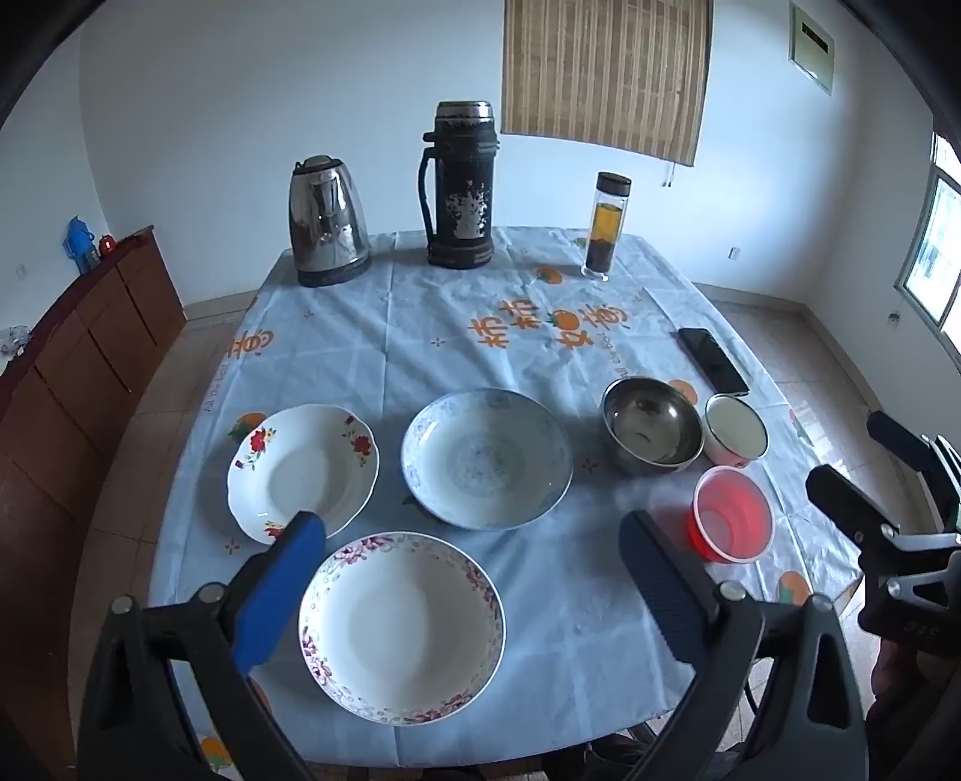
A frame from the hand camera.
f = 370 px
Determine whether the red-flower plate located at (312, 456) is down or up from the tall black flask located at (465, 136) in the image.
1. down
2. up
1
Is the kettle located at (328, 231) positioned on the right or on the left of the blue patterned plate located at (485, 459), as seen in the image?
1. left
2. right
1
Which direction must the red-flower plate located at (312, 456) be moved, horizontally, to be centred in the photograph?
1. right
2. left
1
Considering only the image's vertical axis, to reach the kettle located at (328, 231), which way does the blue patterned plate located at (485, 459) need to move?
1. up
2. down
1
